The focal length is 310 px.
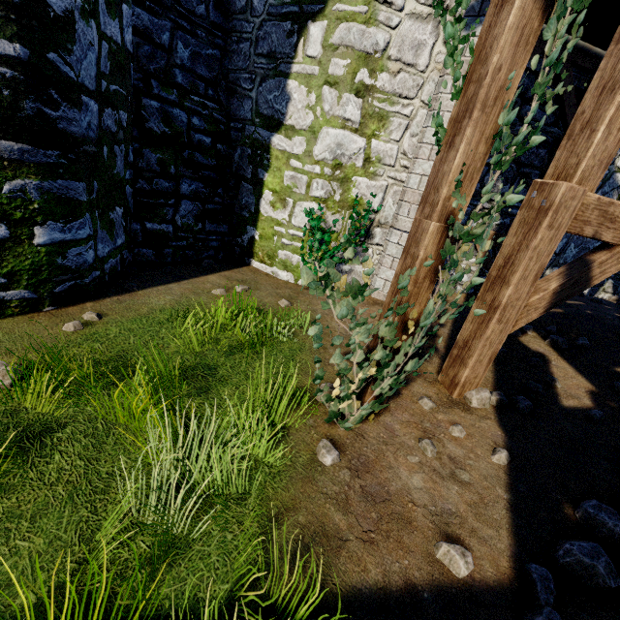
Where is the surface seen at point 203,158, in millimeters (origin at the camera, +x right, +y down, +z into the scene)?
(-2115, -3022, 6180)

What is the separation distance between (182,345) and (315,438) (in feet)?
6.33

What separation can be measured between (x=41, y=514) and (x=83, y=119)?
387cm

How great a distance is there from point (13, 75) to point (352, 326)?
3.71 m

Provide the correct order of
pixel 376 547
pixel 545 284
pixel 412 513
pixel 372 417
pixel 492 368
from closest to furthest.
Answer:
pixel 376 547
pixel 412 513
pixel 372 417
pixel 545 284
pixel 492 368

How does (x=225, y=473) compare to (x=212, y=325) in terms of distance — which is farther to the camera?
(x=212, y=325)

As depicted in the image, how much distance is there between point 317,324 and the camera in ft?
7.27

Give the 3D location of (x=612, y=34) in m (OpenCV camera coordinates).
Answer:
(4.70, -4.28, 4.81)

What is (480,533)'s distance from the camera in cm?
238

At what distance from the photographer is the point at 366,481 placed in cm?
258

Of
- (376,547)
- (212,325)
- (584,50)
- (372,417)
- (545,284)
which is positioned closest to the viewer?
(376,547)

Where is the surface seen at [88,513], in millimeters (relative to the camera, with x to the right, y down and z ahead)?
(-1374, 1266, 1925)

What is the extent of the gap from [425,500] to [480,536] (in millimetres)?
420

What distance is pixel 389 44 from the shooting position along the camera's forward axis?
4949 millimetres

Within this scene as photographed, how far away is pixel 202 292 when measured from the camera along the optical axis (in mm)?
5164

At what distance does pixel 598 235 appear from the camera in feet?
10.5

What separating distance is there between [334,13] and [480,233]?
4864 millimetres

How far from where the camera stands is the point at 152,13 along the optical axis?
5.22 meters

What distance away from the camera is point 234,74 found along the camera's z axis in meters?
6.14

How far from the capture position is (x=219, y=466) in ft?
7.28

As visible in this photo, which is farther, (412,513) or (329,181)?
(329,181)

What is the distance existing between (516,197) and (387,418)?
2.39 meters

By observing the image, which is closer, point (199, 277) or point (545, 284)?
point (545, 284)
